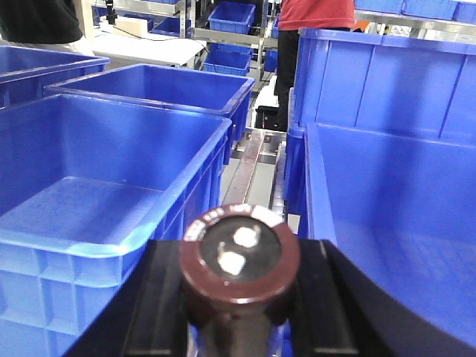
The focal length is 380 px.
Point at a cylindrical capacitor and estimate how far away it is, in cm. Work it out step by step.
Pixel: (240, 251)
Endpoints: (184, 280), (294, 280)
Span in the image = 294 - 184 = 110 px
Physical span ≈ 2.5 cm
Distance from the camera = focal length × physical span / span in the image = 380 × 2.5 / 110 = 8.6 cm
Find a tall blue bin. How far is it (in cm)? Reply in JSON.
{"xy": [156, 85], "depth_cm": 103.9}
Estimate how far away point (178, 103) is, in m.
1.04
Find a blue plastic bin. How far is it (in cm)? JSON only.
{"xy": [103, 176], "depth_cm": 68.7}
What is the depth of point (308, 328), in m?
0.08
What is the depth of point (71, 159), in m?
0.68
